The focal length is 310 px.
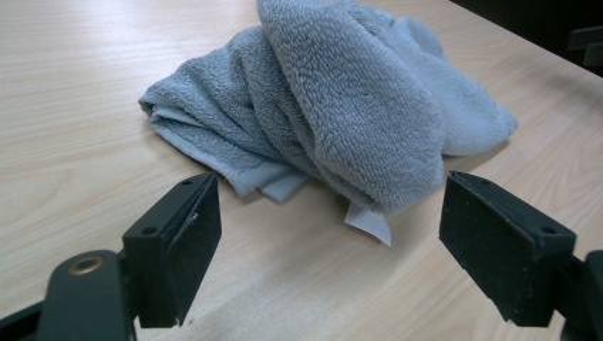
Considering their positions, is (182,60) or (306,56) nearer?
(306,56)

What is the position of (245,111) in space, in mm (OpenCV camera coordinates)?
(-35, -37, 192)

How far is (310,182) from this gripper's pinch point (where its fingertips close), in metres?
0.094

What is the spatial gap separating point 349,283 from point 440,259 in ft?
0.210

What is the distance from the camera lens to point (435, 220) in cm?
20.8

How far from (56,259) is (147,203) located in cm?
4.5

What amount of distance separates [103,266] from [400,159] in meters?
0.129

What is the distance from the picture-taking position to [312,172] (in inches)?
7.63

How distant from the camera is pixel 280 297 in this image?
14.9cm

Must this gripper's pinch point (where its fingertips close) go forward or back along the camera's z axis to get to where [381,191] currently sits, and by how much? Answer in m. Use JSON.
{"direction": "forward", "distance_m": 0.039}

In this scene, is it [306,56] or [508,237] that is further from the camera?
[306,56]

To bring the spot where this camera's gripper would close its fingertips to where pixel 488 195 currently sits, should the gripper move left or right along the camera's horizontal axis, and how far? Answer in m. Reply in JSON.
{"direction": "right", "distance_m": 0.041}

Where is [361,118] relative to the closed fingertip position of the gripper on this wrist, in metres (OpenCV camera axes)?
(0.020, -0.033, 0.037)

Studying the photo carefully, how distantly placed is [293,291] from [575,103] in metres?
0.469

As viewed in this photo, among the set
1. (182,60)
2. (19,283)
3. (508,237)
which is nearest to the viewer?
(508,237)

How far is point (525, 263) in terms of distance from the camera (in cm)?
6.8

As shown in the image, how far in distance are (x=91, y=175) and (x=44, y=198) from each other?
2.3 cm

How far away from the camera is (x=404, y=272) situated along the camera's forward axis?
0.176m

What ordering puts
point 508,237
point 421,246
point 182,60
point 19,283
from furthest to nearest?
1. point 182,60
2. point 421,246
3. point 19,283
4. point 508,237

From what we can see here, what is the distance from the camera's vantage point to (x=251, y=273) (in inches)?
6.05

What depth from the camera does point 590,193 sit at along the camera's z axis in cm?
27.3

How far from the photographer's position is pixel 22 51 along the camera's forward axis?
22.7cm

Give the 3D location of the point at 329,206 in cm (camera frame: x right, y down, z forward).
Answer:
(1.7, 2.3, 19.6)

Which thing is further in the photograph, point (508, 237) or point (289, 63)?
point (289, 63)

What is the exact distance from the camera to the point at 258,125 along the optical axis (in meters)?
0.193

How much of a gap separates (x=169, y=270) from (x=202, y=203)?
2.2 cm

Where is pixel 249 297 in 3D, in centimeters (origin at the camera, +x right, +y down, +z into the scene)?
(-2.5, 6.0, 14.6)
